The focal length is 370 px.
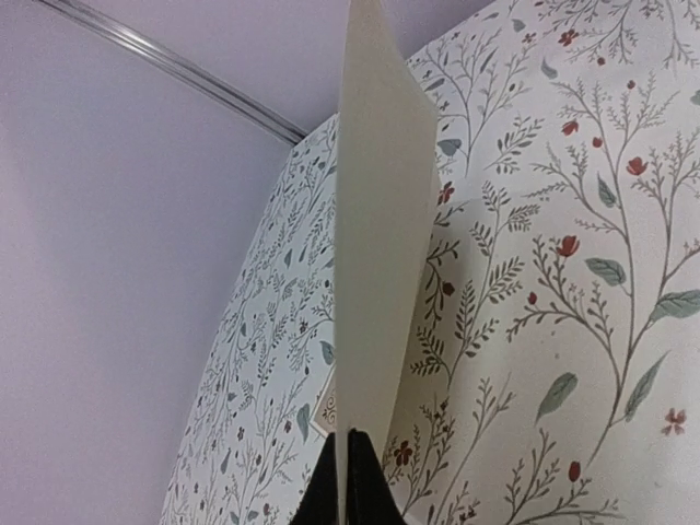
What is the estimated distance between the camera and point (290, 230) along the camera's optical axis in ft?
1.640

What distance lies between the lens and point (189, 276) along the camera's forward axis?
0.603 metres

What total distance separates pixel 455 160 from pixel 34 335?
2.060ft

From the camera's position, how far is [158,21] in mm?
536

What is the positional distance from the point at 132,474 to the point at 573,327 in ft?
2.149

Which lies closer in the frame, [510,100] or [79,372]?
[510,100]

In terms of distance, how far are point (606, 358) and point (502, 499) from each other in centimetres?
7.6

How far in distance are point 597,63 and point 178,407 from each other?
27.16 inches

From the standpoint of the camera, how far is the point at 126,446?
0.484m

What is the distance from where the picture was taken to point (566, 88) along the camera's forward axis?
203 millimetres

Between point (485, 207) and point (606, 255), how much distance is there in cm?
9.3

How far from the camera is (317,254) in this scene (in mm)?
398

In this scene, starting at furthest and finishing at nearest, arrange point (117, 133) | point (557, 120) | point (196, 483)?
point (117, 133)
point (196, 483)
point (557, 120)

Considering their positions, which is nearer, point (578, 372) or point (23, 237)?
point (578, 372)

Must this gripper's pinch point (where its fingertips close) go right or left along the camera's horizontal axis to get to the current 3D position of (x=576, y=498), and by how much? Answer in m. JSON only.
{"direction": "right", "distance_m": 0.091}

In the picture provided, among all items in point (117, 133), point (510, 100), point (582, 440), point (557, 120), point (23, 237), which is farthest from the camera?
point (117, 133)

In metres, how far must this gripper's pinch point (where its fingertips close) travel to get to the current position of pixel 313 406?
0.200

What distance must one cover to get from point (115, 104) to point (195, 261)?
339mm

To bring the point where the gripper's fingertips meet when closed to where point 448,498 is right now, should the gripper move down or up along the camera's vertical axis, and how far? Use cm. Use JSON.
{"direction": "down", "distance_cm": 6.6}

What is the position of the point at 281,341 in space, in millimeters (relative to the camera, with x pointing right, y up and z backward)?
(-67, -87, -376)

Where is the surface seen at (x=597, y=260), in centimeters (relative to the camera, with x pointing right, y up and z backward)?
(11.7, -0.2, -14.8)

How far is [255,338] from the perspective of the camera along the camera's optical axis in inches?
17.18

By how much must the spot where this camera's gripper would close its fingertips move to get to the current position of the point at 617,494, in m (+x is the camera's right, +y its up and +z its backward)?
(0.101, -0.037, -0.001)

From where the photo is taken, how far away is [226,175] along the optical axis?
672 mm

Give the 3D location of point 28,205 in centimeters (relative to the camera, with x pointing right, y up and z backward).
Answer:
(-52.2, 8.6, -45.5)

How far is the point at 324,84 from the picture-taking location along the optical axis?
616 millimetres
